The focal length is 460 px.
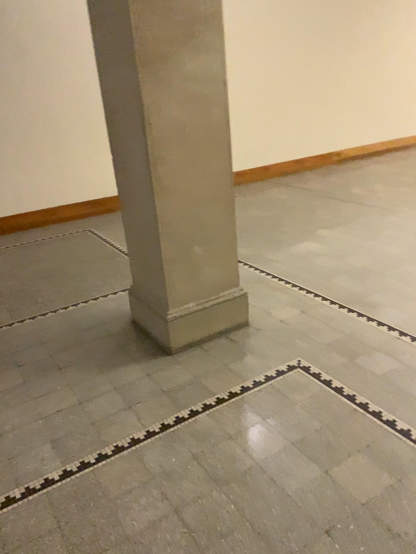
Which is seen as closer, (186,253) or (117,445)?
(117,445)

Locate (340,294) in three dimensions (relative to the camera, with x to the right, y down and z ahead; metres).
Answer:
(0.98, 0.17, 3.39)

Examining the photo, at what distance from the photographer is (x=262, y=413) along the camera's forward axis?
2.27 m

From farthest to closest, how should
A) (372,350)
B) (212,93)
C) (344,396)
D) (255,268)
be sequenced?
(255,268), (372,350), (212,93), (344,396)

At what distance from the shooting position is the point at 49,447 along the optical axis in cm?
215

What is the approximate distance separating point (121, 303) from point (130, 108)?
1603mm

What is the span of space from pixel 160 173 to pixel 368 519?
187 centimetres

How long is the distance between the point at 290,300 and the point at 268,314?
0.25 metres

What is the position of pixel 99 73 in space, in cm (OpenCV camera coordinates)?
(-61, -112, 260)

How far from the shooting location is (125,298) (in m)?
3.68

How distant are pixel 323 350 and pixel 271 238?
7.04 feet

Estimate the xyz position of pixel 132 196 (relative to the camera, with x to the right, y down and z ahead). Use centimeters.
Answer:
(-44, -44, 270)

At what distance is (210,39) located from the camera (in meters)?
2.41

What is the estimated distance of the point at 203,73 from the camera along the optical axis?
2.46 metres

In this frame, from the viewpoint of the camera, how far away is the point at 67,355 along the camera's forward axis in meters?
2.93

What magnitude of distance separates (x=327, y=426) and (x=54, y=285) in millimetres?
2748

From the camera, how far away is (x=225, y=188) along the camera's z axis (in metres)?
2.76

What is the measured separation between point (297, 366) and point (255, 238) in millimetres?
2329

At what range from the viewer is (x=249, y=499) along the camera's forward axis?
5.90ft

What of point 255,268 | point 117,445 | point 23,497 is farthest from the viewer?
point 255,268

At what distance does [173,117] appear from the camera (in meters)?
2.45

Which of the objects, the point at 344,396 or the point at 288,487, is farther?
the point at 344,396
